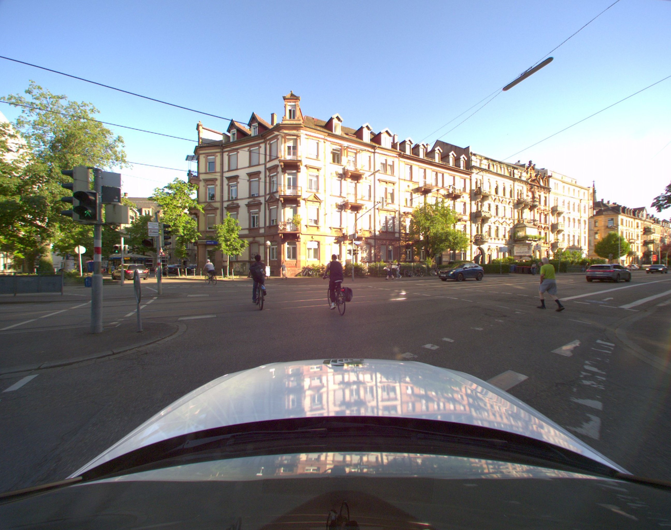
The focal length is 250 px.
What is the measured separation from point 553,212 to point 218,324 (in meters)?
66.7

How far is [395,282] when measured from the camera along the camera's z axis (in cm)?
2078

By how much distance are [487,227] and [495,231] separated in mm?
2646

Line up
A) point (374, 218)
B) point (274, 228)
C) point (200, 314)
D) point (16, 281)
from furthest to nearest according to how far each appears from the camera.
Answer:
point (374, 218) > point (274, 228) > point (16, 281) > point (200, 314)

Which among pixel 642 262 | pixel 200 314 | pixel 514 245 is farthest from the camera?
pixel 642 262

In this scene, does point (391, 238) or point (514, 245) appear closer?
point (391, 238)

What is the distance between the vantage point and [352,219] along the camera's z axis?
97.7ft

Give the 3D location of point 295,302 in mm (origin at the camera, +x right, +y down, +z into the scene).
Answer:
(-1694, 1468, 9559)

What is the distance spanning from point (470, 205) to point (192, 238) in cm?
3923

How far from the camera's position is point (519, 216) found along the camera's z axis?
4600cm

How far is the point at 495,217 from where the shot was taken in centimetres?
4281

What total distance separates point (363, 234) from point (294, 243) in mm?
8425

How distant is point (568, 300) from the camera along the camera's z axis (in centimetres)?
1063

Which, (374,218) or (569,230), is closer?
(374,218)

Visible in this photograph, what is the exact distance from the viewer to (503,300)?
10.4 metres

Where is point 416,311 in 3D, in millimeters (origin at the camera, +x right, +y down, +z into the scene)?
(2370, 1472, 7796)

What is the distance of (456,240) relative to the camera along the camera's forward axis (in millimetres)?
27874

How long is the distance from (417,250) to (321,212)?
12.8 m

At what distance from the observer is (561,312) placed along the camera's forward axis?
322 inches

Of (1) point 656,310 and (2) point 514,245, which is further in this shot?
(2) point 514,245

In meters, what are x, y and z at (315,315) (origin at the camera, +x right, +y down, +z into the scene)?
(-0.68, 1.44, 7.06)

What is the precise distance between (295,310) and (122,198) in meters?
4.93

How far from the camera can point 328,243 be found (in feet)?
92.5
